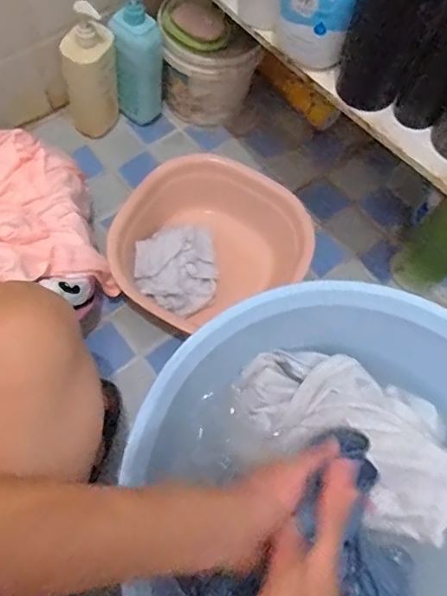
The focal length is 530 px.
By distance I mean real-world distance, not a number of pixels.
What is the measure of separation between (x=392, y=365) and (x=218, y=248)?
37.0 centimetres

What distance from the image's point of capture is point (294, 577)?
344 millimetres

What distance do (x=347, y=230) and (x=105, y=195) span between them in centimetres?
43.5

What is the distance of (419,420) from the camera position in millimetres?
561

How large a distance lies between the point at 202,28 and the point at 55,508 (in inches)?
28.74

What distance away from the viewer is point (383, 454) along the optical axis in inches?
20.70

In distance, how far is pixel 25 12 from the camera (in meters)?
0.771

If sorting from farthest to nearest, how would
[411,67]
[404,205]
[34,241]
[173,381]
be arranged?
[404,205], [34,241], [411,67], [173,381]

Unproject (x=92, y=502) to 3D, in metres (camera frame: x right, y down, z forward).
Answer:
(-0.080, 0.124, 0.333)

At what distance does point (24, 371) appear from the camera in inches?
14.30

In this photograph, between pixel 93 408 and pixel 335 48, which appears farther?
pixel 335 48

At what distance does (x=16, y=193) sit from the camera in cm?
70.9

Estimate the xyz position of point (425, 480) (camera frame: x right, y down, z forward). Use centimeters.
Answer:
(18.6, 16.7, 51.7)

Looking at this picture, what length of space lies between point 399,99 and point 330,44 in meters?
0.096

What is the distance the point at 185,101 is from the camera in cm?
91.5

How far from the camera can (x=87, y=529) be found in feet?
1.098

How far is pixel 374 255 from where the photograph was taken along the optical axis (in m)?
0.936

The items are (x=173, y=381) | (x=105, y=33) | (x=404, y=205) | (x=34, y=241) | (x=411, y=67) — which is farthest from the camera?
(x=404, y=205)

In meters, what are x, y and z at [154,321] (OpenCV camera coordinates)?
(-0.105, 0.035, 0.812)

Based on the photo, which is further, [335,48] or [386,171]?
[386,171]

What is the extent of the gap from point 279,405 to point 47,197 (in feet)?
1.401

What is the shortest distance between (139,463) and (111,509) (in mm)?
118

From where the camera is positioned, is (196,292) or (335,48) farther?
(196,292)
